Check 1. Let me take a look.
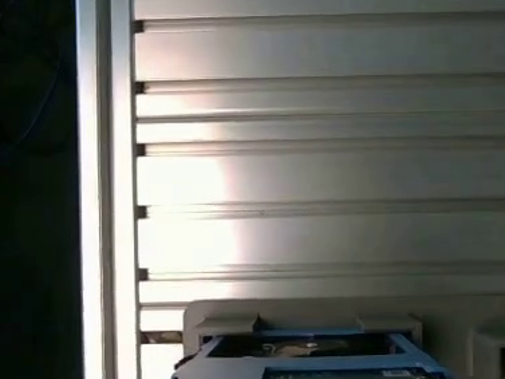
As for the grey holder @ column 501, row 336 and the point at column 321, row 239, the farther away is the point at column 321, row 239.
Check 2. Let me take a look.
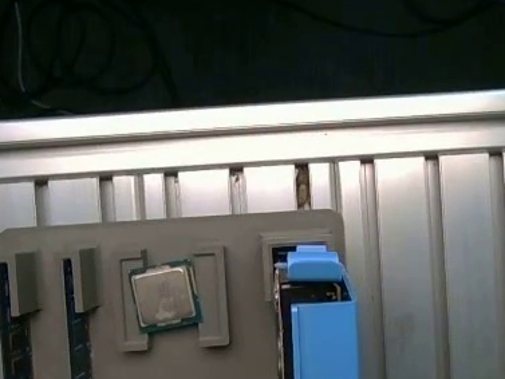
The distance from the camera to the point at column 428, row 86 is 114.9 cm.
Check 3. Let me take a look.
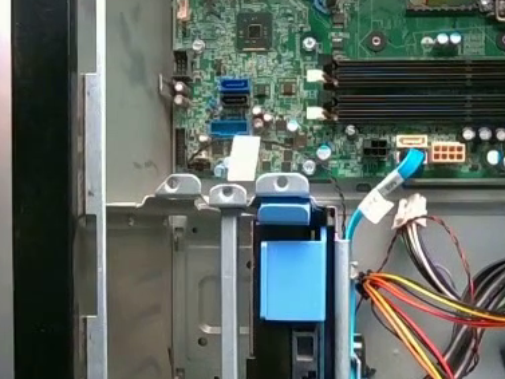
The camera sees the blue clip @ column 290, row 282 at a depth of 17.1 cm.
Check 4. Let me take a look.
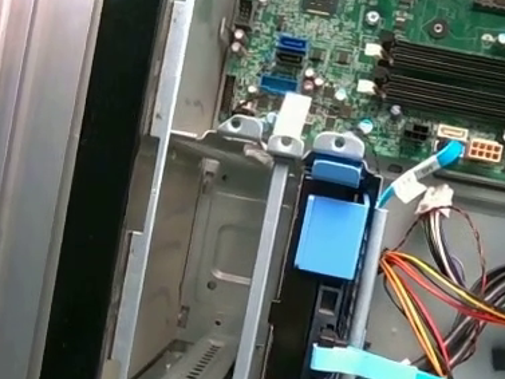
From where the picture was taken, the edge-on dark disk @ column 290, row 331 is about 18.5 cm away.
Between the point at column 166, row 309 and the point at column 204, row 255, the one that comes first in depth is the point at column 166, row 309.
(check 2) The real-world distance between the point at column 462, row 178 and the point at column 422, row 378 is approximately 12.6 cm.
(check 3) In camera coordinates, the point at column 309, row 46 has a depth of 31.5 cm.
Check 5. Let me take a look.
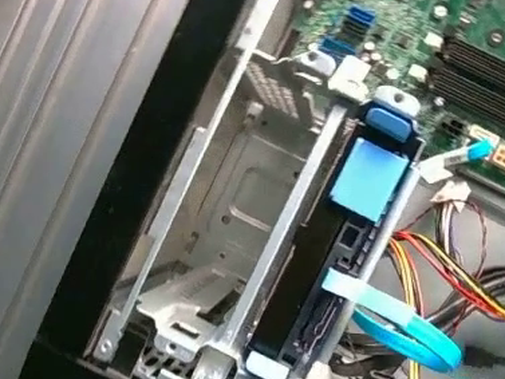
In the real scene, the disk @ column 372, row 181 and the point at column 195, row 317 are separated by 10.3 cm, point to point.
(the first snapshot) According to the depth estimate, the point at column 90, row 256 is 34.4 cm from the camera.
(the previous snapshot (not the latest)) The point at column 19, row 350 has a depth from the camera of 36.9 cm.
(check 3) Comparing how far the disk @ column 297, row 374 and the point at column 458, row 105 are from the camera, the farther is the point at column 458, row 105.
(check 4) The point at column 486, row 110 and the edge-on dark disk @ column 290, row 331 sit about 19.5 cm from each other.
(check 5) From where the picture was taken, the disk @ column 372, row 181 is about 19.9 cm away.
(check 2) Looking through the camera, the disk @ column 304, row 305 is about 16.2 cm away.
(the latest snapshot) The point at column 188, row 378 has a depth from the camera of 20.6 cm.
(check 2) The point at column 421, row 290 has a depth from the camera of 31.5 cm.
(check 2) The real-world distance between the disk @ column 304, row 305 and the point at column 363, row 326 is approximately 17.0 cm.
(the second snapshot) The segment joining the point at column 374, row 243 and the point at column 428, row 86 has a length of 92.2 cm.
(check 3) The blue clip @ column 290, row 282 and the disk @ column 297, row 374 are 3.2 cm apart.
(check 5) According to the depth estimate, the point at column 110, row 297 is 19.8 cm from the camera.
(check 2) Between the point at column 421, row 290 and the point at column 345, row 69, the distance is 91.5 cm.
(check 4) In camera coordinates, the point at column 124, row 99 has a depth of 17.4 cm.
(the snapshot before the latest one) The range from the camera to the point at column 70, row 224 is 17.6 cm.
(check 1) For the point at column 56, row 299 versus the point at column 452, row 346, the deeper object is the point at column 56, row 299.
